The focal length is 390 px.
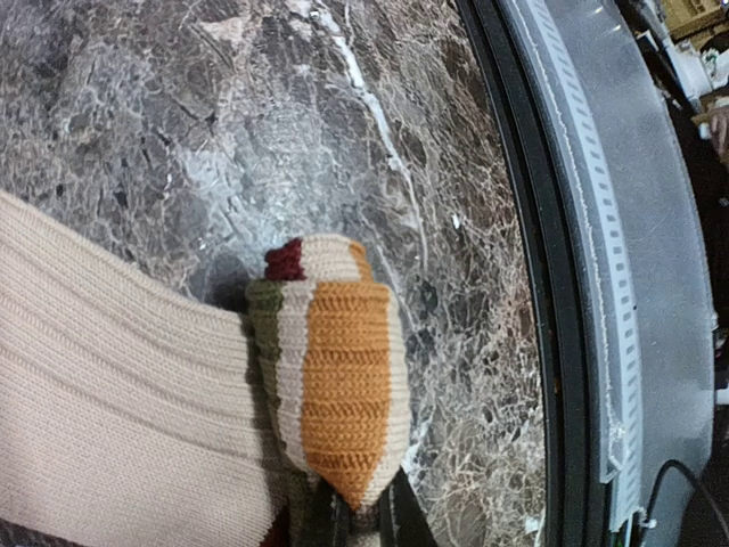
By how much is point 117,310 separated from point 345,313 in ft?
0.179

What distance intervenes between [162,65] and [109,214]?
49 millimetres

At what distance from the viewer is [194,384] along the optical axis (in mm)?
89

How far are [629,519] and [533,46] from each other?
342 mm

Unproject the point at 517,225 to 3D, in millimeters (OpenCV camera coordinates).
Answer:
(73, -22, 164)

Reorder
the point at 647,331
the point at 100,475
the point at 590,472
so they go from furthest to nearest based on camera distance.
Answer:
the point at 647,331, the point at 590,472, the point at 100,475

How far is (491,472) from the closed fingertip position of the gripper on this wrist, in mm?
71

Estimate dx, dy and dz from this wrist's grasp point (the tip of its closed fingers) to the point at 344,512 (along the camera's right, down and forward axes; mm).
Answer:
(-5, -4, -20)

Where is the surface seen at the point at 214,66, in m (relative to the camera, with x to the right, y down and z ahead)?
(-0.043, -0.064, 0.104)

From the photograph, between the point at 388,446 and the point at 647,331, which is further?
the point at 647,331

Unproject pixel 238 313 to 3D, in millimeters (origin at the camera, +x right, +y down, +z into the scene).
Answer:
(-30, 10, 97)

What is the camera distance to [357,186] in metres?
0.123

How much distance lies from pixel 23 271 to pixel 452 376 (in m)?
0.133

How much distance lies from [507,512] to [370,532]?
0.100 metres

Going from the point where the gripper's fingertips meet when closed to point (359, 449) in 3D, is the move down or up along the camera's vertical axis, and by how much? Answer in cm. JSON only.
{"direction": "up", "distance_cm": 1.8}

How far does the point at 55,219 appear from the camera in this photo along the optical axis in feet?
0.251

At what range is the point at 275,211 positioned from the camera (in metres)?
0.108

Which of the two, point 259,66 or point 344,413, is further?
point 259,66

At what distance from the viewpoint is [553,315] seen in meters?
0.169

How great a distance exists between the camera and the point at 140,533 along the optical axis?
73 mm

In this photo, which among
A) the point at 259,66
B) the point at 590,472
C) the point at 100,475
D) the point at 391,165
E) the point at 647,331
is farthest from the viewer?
the point at 647,331

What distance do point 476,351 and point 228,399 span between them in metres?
0.090

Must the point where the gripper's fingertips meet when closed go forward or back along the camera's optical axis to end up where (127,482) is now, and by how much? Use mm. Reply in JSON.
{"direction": "back", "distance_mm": 18}

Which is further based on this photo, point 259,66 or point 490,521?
point 490,521

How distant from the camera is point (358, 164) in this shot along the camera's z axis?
125 mm

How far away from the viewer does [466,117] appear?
158 mm

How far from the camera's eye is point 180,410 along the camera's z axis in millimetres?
86
